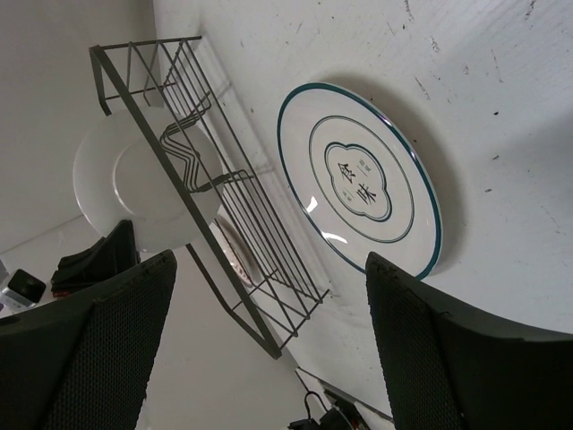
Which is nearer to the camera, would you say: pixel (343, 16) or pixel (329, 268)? Pixel (343, 16)
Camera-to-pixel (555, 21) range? Roughly 5.3 inches
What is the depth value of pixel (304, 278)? Roughly 21.7 inches
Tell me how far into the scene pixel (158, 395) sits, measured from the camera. Roughly 38.9 inches
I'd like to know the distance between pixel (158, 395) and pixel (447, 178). Roughly 41.0 inches
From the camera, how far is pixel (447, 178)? Roughly 8.6 inches
